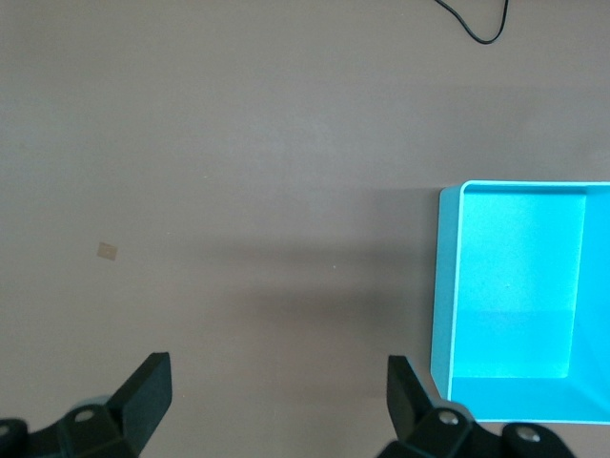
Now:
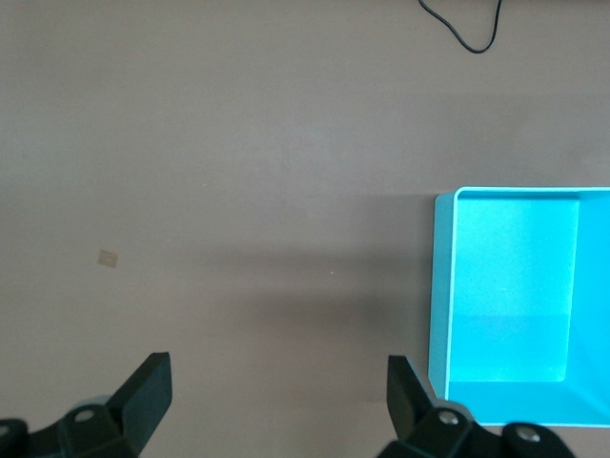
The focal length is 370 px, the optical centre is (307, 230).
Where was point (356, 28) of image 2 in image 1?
[362, 17]
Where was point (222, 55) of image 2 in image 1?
[224, 44]
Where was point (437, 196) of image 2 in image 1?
[441, 189]
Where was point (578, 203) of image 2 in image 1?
[584, 198]
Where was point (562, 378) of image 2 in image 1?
[566, 374]
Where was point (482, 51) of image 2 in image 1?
[490, 41]
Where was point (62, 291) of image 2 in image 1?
[60, 284]
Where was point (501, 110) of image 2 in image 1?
[509, 102]
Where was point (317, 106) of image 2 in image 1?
[321, 97]
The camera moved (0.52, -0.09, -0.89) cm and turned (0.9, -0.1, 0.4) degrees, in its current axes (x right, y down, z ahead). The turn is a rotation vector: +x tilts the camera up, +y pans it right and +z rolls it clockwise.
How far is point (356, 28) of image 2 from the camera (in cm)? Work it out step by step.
Same point in image 1: (362, 17)
Lens distortion: small
Without the rotation = (362, 17) rotated by (-0.9, 0.1, -0.4) degrees = (361, 24)
Parallax in x = 361 - 356 = 5 px, too small to triangulate
Estimated depth ≈ 54.1 cm
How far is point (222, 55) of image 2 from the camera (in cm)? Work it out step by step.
Same point in image 1: (224, 44)
Lens distortion: small
Without the rotation = (224, 44) rotated by (-0.9, 0.1, -0.4) degrees = (224, 52)
Parallax in y = 52 - 55 = -3 px, too small to triangulate
Estimated depth ≈ 54.7 cm
